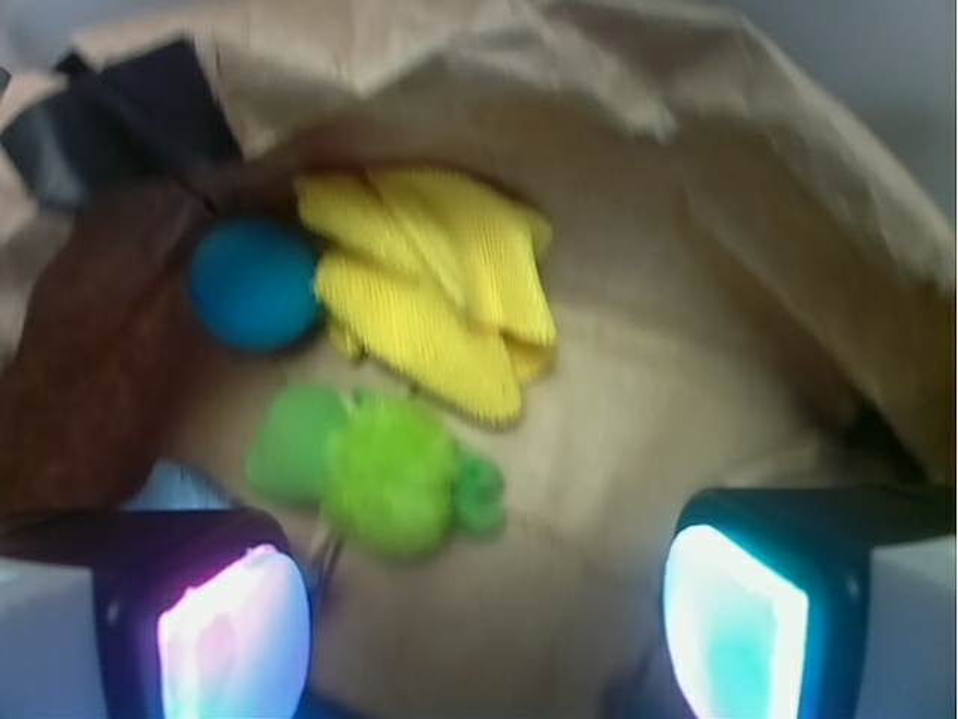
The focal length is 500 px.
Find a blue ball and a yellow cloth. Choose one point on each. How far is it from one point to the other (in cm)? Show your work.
Blue ball: pixel (250, 268), depth ≈ 14.4 cm
Yellow cloth: pixel (427, 277), depth ≈ 13.9 cm
Offset across the image ≈ 5.2 cm
Depth offset = 14.4 - 13.9 = 0.5 cm
Distance = sqrt(offset across the image^2 + depth offset^2) = sqrt(5.2^2 + 0.5^2) = 5.2 cm
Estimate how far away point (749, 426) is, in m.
0.162
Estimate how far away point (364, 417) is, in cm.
13.9
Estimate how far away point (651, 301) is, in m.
0.167
